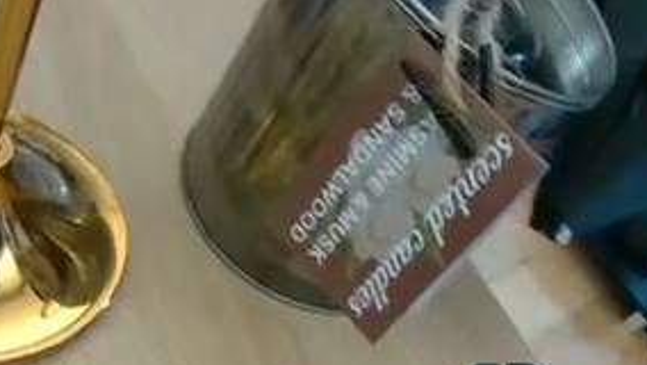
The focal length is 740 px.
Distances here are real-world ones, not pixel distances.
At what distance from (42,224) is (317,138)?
0.205ft

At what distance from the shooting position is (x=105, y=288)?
17.3 centimetres

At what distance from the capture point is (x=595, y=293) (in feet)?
1.722

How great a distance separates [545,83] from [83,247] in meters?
0.111

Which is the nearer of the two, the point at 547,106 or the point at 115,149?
the point at 547,106

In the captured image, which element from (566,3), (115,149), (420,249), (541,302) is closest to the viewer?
(420,249)

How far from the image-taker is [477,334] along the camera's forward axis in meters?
0.231

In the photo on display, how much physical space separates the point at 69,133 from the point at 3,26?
0.076 metres

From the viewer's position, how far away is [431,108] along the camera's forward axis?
14.4cm

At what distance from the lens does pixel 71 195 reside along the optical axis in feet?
0.586

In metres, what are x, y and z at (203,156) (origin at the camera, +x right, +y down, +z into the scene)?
(-0.030, -0.006, 0.199)

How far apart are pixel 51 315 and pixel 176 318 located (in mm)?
31

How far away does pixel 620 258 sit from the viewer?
0.541 m

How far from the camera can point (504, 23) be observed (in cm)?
17.0

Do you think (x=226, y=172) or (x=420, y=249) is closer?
(x=420, y=249)

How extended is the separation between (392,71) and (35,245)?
84mm

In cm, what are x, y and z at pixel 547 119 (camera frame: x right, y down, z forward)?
(4.9, -1.4, 15.8)

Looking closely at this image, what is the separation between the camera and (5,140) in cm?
15.5

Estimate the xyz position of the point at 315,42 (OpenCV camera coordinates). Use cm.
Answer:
(-0.1, -2.8, 15.7)

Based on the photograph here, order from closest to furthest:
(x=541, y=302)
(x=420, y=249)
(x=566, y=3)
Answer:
1. (x=420, y=249)
2. (x=566, y=3)
3. (x=541, y=302)

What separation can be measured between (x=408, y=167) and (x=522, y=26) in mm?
53

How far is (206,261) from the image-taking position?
0.652 feet

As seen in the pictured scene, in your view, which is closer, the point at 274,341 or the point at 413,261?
the point at 413,261
